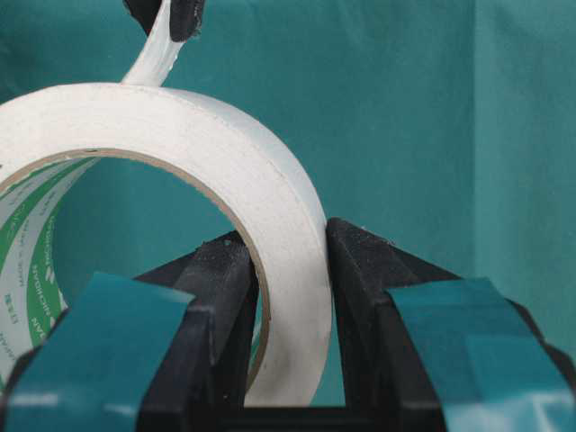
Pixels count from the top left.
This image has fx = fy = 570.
camera to the point at (133, 228) distance pls
approximately 30.0 cm
What's the camera depth reading for the point at (209, 252)?
approximately 12.3 cm
How far away does the point at (67, 67) sit from the point where this was shot?
approximately 28.9 cm
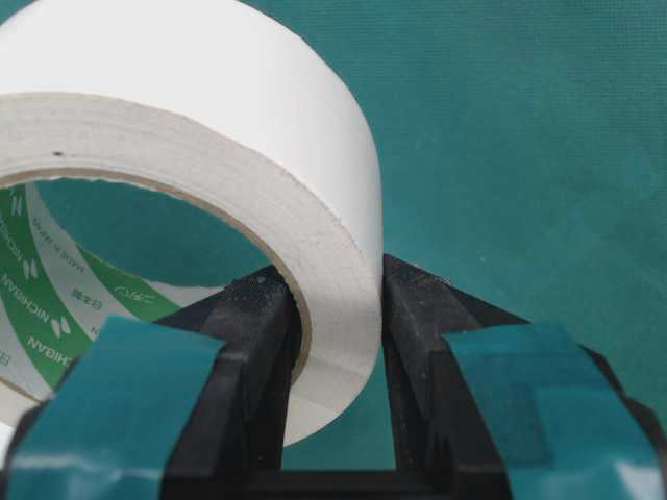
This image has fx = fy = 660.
camera to the point at (240, 295) distance pls
approximately 11.5 cm
What's the camera depth reading for the point at (619, 428)?
approximately 7.3 cm
How far away does the point at (551, 295) sit from the point where this was shot?
approximately 27.6 cm
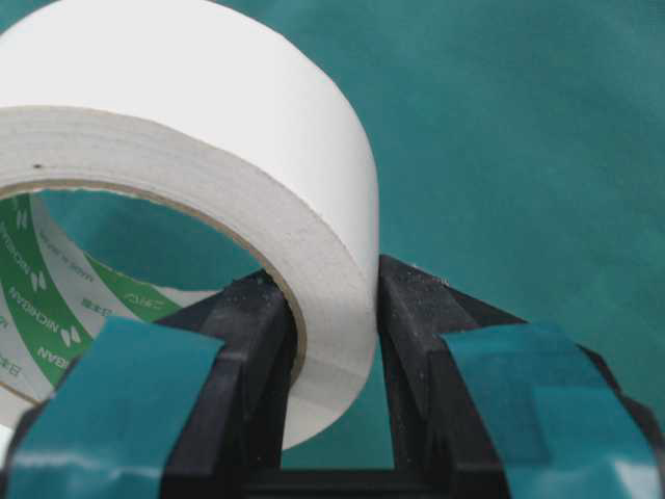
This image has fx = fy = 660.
camera to the point at (49, 230) distance pls
approximately 17.2 cm
What's the camera depth reading for the point at (184, 72)?
approximately 10.5 cm
How far away does the point at (657, 393) sit from the point where this was shot?
approximately 30.1 cm
